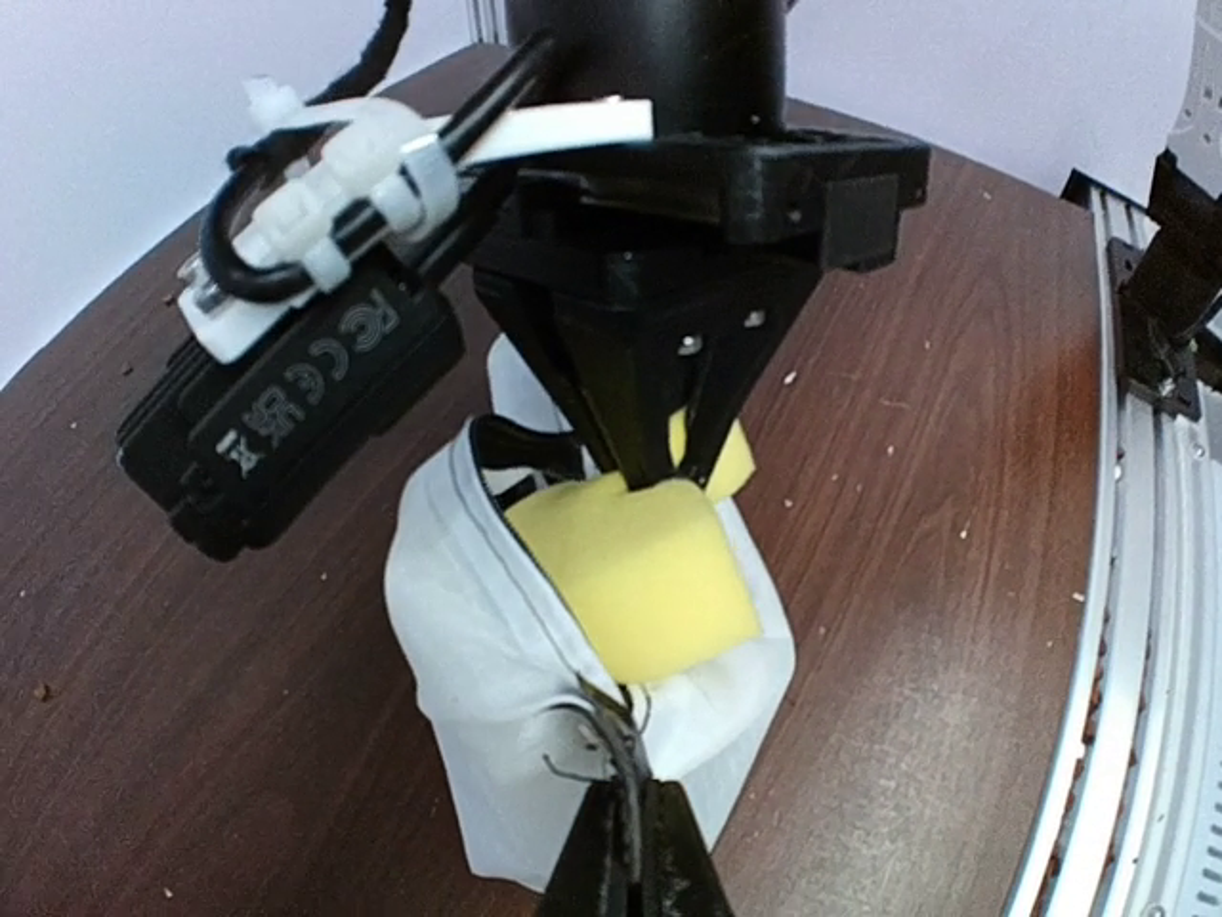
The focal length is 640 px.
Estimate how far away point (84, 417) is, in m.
0.322
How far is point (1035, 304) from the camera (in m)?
0.369
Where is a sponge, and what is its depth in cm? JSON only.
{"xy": [638, 562], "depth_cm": 12.6}
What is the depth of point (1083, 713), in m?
0.221
